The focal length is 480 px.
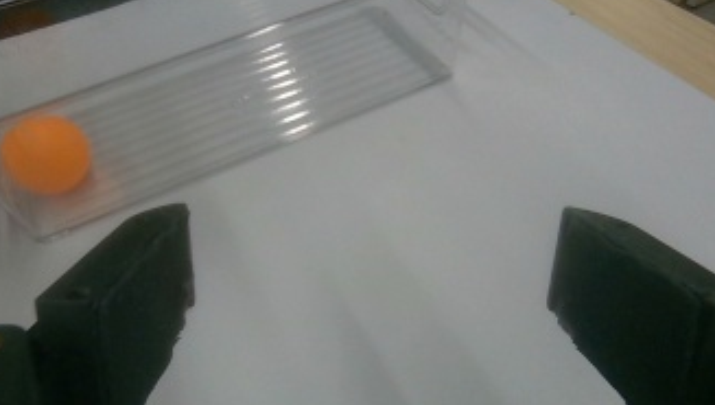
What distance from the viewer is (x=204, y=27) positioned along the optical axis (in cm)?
28.8

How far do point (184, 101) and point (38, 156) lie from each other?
7.0 cm

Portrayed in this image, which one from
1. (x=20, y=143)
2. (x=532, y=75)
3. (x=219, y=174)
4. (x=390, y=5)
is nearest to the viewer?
(x=20, y=143)

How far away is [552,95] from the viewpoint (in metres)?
0.284

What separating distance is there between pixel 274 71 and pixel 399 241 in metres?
0.108

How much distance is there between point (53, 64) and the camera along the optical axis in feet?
0.842

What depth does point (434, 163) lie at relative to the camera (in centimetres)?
25.5

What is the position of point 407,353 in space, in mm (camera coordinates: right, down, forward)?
(20, 61, 196)

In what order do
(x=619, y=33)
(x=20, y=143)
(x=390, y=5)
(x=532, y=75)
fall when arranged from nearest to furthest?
(x=20, y=143) → (x=390, y=5) → (x=532, y=75) → (x=619, y=33)

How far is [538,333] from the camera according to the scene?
0.200 metres

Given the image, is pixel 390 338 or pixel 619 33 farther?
pixel 619 33

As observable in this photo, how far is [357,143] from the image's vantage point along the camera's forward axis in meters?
0.263

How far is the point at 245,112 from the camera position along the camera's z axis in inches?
10.63

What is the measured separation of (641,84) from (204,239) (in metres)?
0.264

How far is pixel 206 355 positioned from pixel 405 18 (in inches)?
7.23

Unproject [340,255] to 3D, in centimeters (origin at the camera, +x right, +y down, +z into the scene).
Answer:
(-0.9, 2.4, 22.2)

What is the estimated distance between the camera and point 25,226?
0.221 metres

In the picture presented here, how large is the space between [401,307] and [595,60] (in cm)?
20.8

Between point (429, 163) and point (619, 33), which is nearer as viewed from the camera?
point (429, 163)

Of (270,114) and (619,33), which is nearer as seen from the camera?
(270,114)

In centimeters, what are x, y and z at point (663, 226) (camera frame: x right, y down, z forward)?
(14.2, 1.1, 23.0)

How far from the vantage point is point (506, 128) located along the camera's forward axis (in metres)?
0.269

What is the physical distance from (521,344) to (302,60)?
0.174m
